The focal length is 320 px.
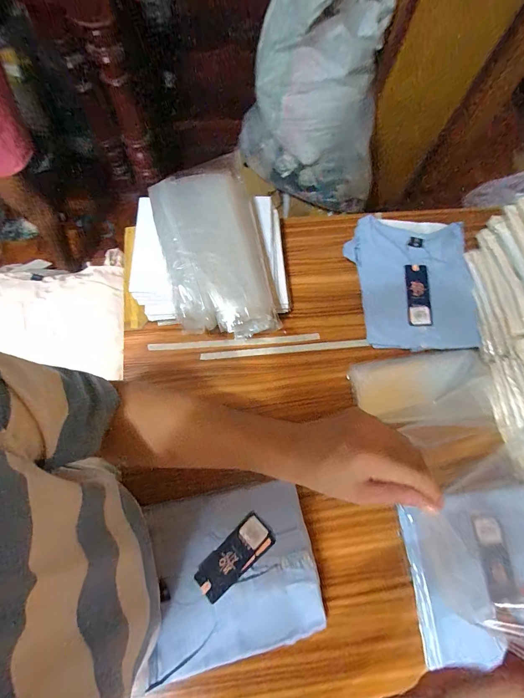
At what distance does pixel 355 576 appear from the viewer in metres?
0.496

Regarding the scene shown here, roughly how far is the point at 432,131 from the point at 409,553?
1.536 m

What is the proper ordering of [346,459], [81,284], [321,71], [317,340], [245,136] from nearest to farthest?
1. [346,459]
2. [317,340]
3. [81,284]
4. [321,71]
5. [245,136]

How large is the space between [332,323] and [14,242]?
1.574m

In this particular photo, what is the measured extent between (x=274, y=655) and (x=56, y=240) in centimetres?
169.9

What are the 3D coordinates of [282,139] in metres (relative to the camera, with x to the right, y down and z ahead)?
(0.076, -0.784, 1.186)

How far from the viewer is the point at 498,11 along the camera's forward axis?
3.188 feet

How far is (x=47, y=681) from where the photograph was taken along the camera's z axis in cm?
19.1

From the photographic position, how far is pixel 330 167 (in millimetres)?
1171

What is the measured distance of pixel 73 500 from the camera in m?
0.271

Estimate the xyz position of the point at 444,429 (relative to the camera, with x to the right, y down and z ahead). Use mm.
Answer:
(313, 137, 544)

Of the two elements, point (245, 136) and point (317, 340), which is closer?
point (317, 340)

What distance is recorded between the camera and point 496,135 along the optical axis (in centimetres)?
130.9

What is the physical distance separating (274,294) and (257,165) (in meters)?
0.967

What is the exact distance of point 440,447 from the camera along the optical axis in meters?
0.534

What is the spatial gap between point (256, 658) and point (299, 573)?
13.5cm

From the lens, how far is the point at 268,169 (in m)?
1.276

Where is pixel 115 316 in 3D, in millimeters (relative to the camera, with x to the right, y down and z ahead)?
(-379, -85, 819)

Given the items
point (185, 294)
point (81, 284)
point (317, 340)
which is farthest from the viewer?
point (81, 284)

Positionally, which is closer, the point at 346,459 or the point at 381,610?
the point at 346,459

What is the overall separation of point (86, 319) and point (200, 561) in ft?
2.097

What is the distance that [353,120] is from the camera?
1.094 meters
